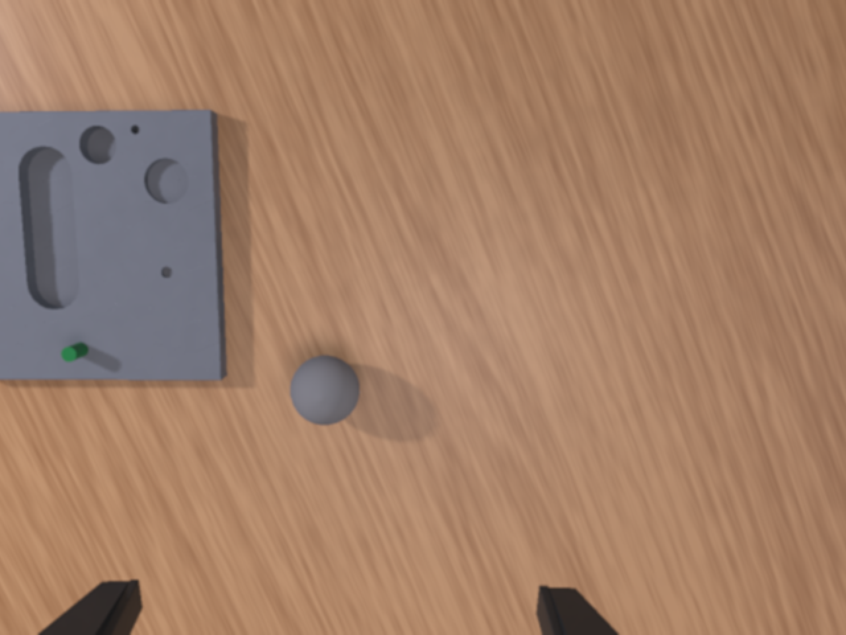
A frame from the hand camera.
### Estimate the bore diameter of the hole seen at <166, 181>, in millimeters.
about 25 millimeters

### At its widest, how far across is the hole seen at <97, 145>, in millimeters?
about 21 millimeters

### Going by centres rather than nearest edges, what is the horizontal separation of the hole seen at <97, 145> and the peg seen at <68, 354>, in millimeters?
about 118 millimeters

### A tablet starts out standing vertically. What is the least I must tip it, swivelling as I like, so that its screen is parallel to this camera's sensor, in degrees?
about 82°

